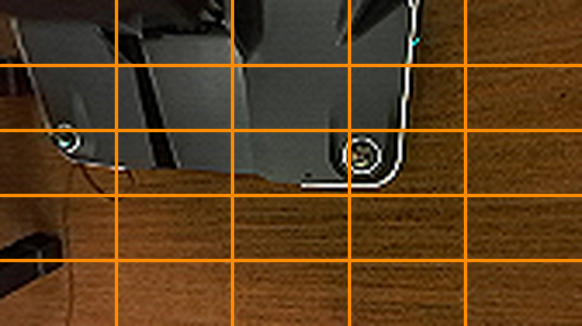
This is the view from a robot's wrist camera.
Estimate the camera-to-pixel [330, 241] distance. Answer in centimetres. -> 81.8cm
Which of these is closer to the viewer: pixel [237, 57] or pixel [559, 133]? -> pixel [237, 57]
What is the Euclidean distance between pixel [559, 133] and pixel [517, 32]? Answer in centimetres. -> 22.8cm
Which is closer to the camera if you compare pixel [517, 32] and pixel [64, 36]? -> pixel [64, 36]
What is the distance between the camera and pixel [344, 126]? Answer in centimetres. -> 45.8cm
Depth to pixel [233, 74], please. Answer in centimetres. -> 49.2cm
